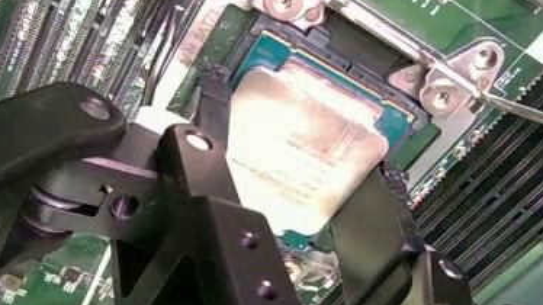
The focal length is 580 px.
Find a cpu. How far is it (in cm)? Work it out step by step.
Pixel: (302, 134)
Opposite edges: (235, 79), (359, 184)
Apparent span = √((359 - 235)² + (184 - 79)²) = 162 px
True span ≈ 4.3 cm
Depth = focal length · true span / apparent span = 580 · 4.3 / 162 = 15.4 cm
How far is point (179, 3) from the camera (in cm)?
13.4
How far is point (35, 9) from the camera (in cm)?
13.4
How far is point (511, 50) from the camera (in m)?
0.140
